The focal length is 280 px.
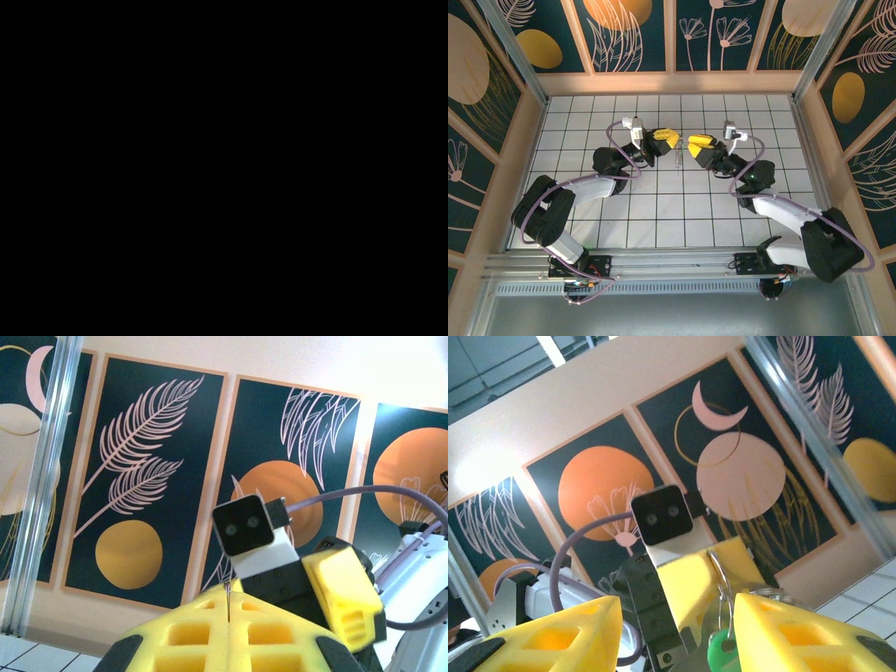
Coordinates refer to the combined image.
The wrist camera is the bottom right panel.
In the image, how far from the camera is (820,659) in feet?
0.19

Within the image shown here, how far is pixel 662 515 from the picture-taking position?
8.37 inches

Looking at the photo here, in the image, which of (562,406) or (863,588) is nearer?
(863,588)

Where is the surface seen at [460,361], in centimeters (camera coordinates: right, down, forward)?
(-208.4, -143.9, 270.4)

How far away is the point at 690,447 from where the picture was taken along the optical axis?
78.7 cm

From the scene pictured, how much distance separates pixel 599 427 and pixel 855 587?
31.31 inches

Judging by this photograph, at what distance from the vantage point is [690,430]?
0.79m

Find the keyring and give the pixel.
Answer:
(720, 577)

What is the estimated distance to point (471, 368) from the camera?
2713mm

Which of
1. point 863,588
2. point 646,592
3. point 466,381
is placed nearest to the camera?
point 646,592

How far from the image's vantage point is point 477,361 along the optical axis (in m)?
2.72

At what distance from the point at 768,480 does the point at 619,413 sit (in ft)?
1.53

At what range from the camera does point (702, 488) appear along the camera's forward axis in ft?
2.56

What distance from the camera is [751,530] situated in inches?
30.55

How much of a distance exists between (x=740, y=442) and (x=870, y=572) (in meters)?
0.52

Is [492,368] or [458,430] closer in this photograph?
[458,430]

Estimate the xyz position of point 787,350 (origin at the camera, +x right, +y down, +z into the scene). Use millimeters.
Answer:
(311, -419, 733)

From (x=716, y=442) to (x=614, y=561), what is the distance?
1.433 ft
